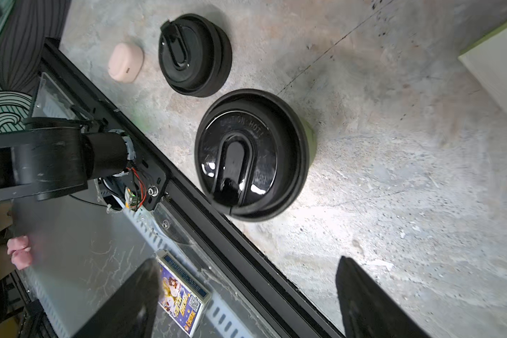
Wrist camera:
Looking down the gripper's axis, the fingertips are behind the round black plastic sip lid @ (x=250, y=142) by 7.5 cm.
